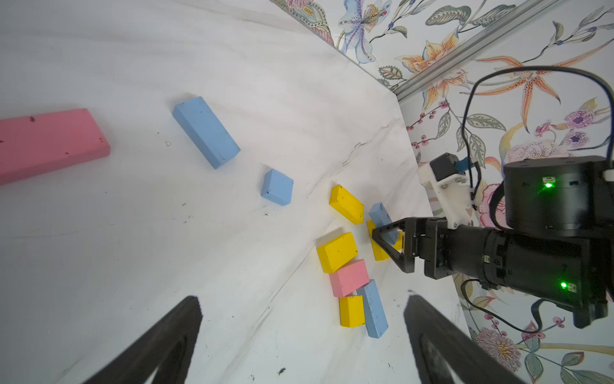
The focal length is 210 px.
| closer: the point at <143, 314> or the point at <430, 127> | point at <143, 314> |
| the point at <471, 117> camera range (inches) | 23.4 |
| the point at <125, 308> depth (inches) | 5.5 |
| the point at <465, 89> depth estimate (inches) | 23.9 |
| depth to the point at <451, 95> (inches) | 24.9 |
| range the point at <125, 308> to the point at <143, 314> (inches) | 0.4 |
